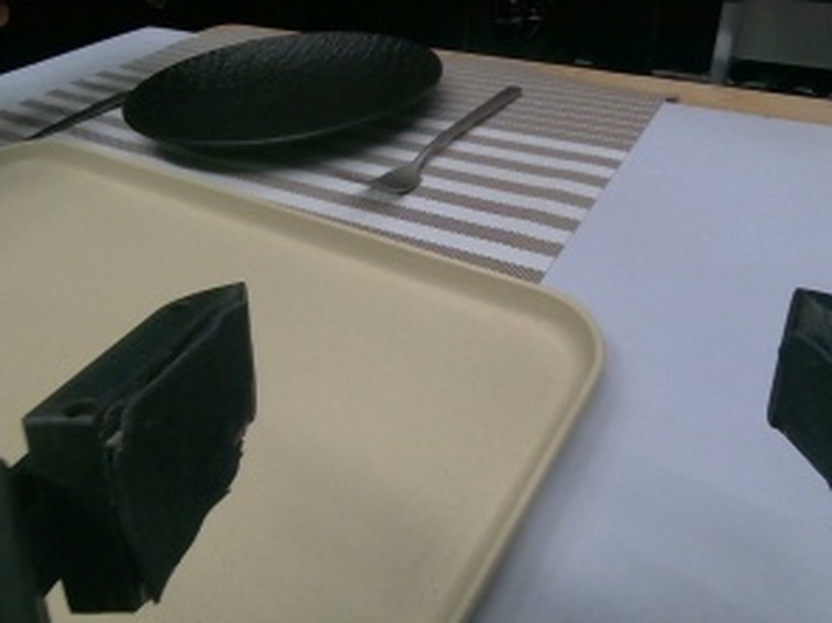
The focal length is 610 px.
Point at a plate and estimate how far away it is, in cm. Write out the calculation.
Position in the image: (283, 88)
Endpoints: (124, 112), (442, 67)
Size in pixels = sqrt((442 - 124)^2 + (112 - 67)^2) = 321 px
Actual size: about 20.6 cm
Distance from the camera = focal length * actual size / size in pixels = 610 * 20.6 / 321 = 39.1 cm
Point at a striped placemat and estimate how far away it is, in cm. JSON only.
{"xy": [514, 181], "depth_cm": 32.7}
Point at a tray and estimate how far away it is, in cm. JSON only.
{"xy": [427, 362], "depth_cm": 22.0}
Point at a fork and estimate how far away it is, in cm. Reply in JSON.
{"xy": [396, 181], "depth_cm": 33.1}
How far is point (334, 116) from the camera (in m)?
0.388
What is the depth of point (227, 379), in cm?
8.1
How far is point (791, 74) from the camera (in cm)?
157.5
